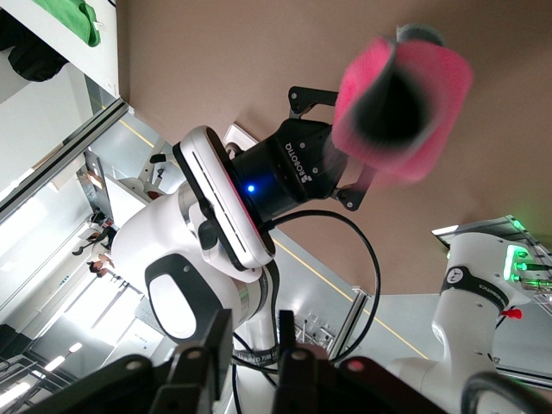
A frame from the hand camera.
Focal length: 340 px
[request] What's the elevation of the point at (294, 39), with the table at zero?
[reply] Roughly 0 mm
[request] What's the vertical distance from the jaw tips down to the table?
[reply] Roughly 484 mm
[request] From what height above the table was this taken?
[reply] Roughly 505 mm
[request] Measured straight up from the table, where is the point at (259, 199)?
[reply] Roughly 359 mm
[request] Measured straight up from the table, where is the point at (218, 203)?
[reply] Roughly 387 mm
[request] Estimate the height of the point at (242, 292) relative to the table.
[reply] Roughly 423 mm
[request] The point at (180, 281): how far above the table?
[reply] Roughly 457 mm
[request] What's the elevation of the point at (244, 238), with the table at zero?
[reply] Roughly 399 mm
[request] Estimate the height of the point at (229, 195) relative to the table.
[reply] Roughly 376 mm
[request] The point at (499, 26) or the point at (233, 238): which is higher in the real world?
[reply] The point at (233, 238)
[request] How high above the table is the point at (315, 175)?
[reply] Roughly 317 mm
